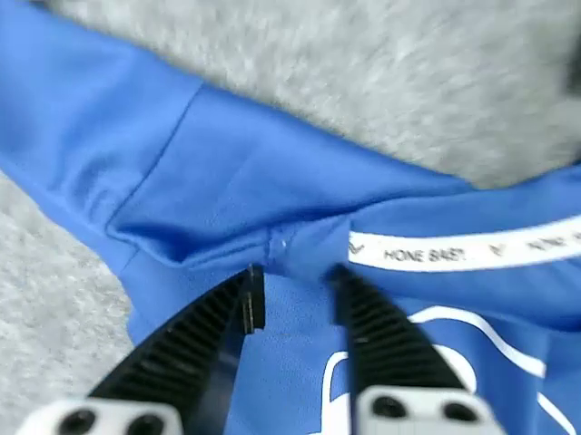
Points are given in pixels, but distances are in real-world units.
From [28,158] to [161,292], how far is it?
2.37 inches

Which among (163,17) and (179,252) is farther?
(179,252)

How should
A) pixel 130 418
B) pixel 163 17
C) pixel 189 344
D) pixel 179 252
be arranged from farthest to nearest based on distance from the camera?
pixel 179 252
pixel 163 17
pixel 189 344
pixel 130 418

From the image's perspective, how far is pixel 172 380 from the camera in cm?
8.4

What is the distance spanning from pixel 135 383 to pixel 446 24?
123 mm

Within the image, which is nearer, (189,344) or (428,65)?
(189,344)

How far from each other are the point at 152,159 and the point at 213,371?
6.9 centimetres

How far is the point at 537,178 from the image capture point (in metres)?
0.14

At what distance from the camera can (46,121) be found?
0.12 m

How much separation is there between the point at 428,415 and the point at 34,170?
12.8cm

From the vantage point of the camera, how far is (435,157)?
0.439ft

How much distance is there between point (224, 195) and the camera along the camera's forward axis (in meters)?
0.13

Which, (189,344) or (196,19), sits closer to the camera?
(189,344)

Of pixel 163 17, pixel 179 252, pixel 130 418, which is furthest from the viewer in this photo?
pixel 179 252

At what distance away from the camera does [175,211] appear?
134 mm

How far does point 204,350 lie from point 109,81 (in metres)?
0.08

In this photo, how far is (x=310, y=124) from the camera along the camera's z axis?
12.7cm

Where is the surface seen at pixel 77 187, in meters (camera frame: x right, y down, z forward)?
(-0.063, -0.008, 0.131)

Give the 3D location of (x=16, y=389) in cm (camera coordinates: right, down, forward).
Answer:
(-11.4, 7.7, 18.0)

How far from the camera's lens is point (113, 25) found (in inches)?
4.64

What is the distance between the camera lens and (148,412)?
2.86 inches

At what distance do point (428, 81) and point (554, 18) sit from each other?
0.128ft

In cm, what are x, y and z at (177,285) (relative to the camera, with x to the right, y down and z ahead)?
(-3.5, 2.5, 14.3)
